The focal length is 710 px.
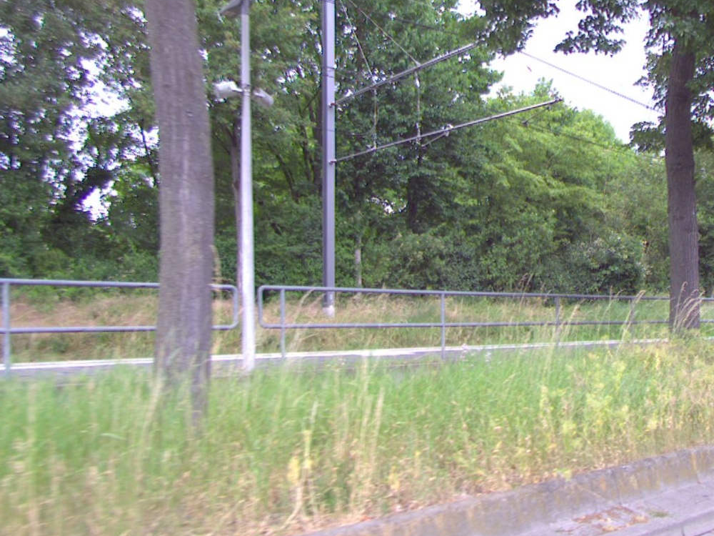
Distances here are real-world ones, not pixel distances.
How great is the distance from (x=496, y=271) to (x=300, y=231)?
7.95 meters

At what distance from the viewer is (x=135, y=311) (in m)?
19.6

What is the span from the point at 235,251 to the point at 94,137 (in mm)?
6039

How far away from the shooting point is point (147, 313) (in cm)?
1880

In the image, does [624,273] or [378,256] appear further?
[624,273]

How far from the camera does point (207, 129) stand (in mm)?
5114

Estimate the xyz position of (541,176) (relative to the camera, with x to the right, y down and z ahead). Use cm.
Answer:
(710, -340, 2661)

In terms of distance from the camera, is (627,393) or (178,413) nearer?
(178,413)

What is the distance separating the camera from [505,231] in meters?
28.1

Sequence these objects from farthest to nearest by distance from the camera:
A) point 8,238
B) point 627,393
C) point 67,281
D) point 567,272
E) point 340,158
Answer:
1. point 567,272
2. point 340,158
3. point 8,238
4. point 67,281
5. point 627,393

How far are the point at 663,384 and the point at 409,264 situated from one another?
63.6 feet

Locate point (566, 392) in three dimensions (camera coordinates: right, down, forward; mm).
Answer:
(1764, 1007, 5738)

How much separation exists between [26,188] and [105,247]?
499cm

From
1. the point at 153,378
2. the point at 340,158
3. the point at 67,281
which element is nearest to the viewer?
the point at 153,378

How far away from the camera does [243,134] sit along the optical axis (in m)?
8.20

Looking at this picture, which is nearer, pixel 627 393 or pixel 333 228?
pixel 627 393

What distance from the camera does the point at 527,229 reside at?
2752 centimetres

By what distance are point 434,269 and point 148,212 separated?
9806mm

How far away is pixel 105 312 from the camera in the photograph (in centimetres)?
1826

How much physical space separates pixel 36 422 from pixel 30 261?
18.2 m

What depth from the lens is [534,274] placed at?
29123 mm

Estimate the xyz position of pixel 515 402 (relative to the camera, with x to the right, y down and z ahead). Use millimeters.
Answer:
(1185, 962, 5116)

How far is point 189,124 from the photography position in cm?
502
